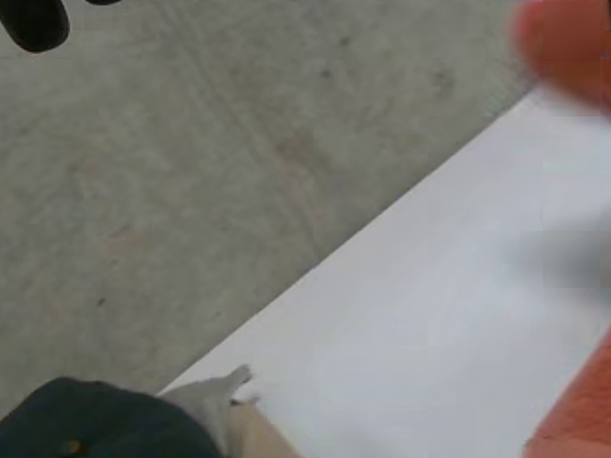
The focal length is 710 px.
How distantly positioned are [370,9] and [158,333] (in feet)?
1.282

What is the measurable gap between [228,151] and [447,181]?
21.7cm

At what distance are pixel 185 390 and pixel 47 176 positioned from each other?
24.8cm

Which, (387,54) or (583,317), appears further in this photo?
(387,54)

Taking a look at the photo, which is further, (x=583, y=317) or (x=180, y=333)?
(x=180, y=333)

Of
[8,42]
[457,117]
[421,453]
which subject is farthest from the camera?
[457,117]

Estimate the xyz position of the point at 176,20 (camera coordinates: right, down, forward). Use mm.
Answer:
(-121, -196, 655)

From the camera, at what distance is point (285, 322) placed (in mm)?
621

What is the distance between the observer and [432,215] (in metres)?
0.635

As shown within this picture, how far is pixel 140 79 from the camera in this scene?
646 millimetres

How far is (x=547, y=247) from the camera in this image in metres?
0.449

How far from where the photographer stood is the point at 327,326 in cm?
55.3

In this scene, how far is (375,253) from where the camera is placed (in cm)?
64.2

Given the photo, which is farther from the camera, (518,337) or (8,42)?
(8,42)

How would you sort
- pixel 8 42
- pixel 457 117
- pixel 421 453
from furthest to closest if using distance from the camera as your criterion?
pixel 457 117, pixel 8 42, pixel 421 453

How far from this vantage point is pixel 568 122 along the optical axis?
63.2 cm

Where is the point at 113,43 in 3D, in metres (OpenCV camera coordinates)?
(-0.174, -0.169, 0.636)

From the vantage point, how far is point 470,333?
1.366 feet

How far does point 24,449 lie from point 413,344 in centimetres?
24.7

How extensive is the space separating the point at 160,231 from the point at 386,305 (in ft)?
0.803

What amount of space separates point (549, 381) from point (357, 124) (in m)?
0.436

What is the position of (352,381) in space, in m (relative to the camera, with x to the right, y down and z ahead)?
(0.030, 0.097, 0.448)

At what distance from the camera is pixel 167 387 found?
2.184 ft
